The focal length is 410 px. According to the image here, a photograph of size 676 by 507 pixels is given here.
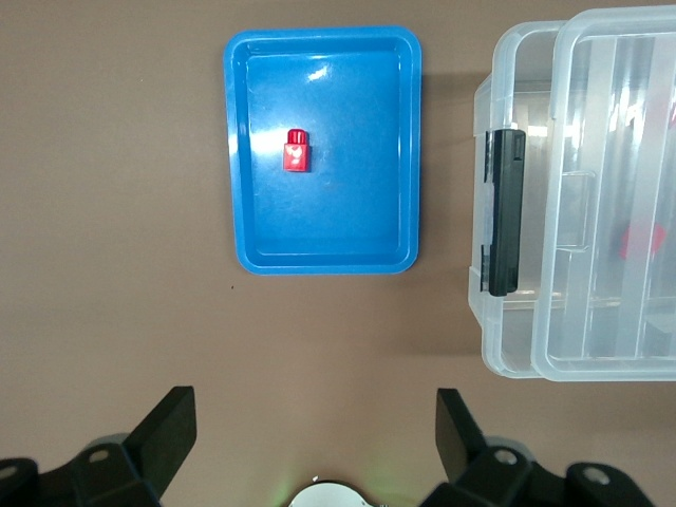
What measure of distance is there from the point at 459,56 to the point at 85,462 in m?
0.604

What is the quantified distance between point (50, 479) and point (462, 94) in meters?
0.595

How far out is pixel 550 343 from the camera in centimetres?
48.1

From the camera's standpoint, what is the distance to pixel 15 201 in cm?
61.4

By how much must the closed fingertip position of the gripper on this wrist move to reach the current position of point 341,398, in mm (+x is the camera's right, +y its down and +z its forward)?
(11, 170, 509)

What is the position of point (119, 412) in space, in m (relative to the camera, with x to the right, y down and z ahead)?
(-0.375, 0.262, 0.687)

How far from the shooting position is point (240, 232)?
1.940 ft

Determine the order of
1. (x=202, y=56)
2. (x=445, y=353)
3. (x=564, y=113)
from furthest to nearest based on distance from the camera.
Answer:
(x=445, y=353) > (x=202, y=56) > (x=564, y=113)

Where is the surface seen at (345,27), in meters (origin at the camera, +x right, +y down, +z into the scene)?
(0.006, -0.299, 0.528)

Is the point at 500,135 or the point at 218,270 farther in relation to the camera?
the point at 218,270

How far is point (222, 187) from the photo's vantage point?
604 millimetres

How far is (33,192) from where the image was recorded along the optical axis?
2.003ft

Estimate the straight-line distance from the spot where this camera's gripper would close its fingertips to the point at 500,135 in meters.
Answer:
0.358

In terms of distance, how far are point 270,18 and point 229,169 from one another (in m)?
0.213

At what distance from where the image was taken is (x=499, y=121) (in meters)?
0.416

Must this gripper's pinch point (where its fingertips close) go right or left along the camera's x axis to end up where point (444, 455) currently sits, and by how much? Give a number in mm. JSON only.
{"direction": "right", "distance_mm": 45}

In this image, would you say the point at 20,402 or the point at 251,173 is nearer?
the point at 251,173

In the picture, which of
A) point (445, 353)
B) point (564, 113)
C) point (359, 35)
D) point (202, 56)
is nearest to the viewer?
point (564, 113)

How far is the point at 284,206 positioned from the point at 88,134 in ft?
0.997

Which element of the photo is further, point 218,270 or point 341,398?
point 341,398

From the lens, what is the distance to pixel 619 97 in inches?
16.20

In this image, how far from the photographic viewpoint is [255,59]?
1.846 ft

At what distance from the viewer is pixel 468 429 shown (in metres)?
0.119

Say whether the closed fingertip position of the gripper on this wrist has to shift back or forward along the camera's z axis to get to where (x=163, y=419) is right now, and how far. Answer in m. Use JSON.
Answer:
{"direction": "back", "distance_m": 0.040}

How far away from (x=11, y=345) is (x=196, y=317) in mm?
316

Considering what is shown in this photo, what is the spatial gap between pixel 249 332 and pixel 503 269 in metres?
0.397

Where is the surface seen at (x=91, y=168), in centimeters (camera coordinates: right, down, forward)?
(-37.0, -13.3, 60.2)
